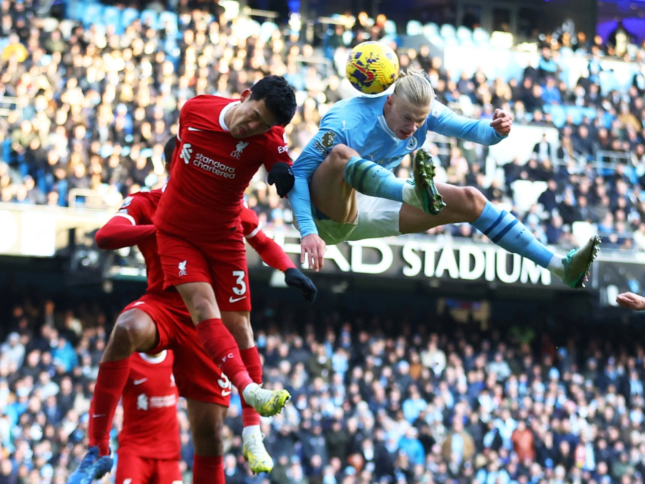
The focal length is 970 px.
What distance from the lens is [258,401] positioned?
5484mm

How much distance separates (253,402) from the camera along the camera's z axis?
5527 mm

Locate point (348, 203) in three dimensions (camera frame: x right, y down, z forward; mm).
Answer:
(170, -249, 6305)

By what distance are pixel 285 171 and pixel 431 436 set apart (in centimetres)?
904

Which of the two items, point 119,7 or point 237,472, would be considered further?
point 119,7

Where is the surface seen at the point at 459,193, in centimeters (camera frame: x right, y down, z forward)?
(85, -30, 606)

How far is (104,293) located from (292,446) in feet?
14.7

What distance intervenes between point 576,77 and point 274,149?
1613 cm

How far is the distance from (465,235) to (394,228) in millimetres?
9821

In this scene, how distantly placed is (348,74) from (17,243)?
8.85m

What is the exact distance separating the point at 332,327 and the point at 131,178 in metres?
4.16

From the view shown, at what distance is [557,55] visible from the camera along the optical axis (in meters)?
20.8

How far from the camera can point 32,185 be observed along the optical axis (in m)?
13.9

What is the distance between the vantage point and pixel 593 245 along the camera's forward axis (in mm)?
5762

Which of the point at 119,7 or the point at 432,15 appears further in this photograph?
the point at 432,15

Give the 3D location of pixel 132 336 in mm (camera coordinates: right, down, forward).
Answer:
(-1263, 628, 6473)

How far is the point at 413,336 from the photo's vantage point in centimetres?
1644

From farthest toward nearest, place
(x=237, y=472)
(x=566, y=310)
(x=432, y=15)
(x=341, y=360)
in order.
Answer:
(x=432, y=15) → (x=566, y=310) → (x=341, y=360) → (x=237, y=472)

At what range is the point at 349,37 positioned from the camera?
63.2ft

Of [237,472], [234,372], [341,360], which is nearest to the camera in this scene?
[234,372]

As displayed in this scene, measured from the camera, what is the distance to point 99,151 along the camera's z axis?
14.4 m

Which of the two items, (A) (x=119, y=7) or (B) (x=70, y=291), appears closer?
(B) (x=70, y=291)

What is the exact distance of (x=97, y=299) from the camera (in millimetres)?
15359
